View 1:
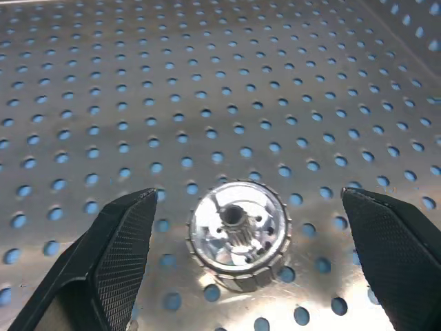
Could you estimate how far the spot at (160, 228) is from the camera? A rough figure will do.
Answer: 14 cm
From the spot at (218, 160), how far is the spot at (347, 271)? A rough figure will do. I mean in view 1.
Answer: 9 cm
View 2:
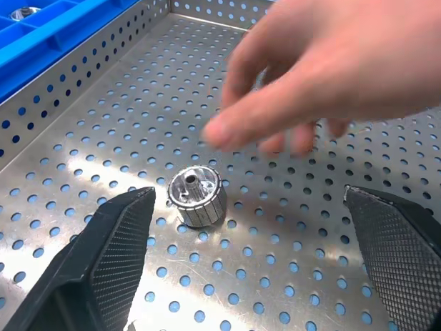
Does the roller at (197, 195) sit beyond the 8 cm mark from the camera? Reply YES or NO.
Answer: YES
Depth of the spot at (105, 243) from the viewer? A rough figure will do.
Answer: 6 cm
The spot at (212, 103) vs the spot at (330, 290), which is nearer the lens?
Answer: the spot at (330, 290)
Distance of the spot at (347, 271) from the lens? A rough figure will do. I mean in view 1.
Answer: 13 cm
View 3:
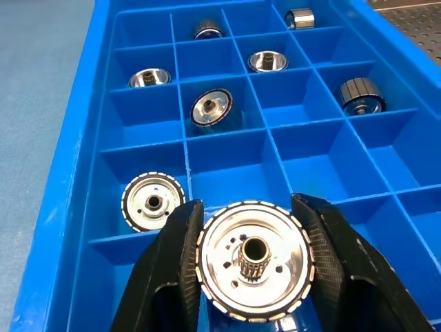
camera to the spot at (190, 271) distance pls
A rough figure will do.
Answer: 8 cm
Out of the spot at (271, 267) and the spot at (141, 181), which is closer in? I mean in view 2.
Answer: the spot at (271, 267)
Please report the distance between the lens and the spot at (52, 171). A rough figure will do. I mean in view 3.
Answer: 14 cm
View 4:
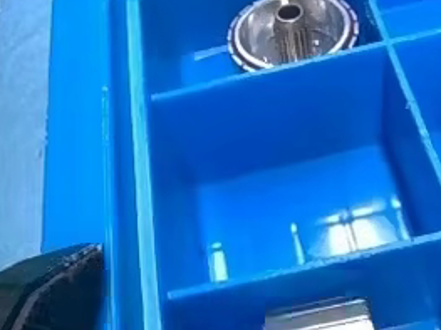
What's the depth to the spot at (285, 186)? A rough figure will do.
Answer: 16 cm
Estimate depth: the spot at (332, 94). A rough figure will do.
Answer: 15 cm
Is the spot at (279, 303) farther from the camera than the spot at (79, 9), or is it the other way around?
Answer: the spot at (79, 9)
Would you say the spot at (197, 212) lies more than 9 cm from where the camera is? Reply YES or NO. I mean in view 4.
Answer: YES
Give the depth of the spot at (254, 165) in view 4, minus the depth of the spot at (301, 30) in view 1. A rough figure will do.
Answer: -7 cm
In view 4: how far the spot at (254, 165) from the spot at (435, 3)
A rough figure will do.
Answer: 7 cm
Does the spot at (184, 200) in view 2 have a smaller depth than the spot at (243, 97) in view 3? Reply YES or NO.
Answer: YES
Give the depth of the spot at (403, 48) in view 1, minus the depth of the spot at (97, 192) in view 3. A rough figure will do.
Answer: 7 cm
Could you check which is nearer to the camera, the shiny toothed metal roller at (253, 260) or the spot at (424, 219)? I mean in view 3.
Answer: the shiny toothed metal roller at (253, 260)
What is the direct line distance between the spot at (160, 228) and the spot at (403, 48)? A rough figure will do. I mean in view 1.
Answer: 24 cm
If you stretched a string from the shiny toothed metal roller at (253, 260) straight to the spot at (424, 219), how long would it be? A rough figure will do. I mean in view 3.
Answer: 15 cm
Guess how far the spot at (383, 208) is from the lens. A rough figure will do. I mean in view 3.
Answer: 16 cm
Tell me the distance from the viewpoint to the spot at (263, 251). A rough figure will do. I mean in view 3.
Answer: 9 cm
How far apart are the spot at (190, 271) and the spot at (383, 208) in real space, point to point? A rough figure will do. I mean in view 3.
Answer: 13 cm
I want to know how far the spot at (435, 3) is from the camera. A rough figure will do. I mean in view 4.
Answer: 19 cm
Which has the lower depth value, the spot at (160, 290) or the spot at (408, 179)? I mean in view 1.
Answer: the spot at (160, 290)
